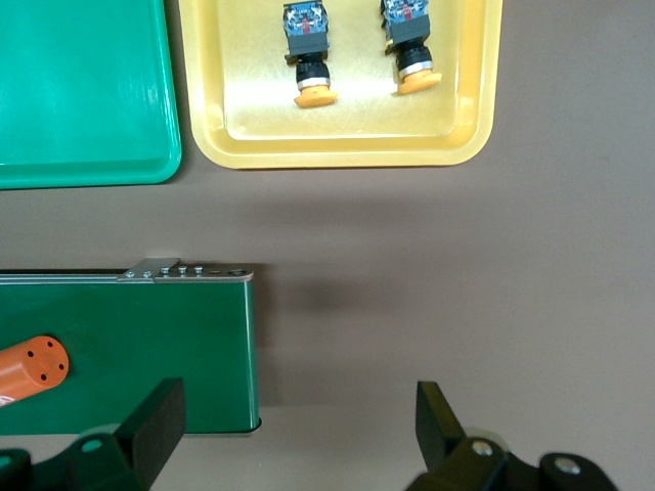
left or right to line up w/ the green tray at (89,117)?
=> I'm going with left.
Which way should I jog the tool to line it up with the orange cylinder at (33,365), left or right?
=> Left for the orange cylinder at (33,365).
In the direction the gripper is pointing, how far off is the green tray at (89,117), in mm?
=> Approx. 225 mm.
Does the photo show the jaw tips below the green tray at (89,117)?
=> Yes.
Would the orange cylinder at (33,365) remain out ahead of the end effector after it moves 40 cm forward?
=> no
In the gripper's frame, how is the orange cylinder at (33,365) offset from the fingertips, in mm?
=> The gripper should go 236 mm to the left, 58 mm down and 161 mm forward.
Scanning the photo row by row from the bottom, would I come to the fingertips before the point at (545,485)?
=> No.
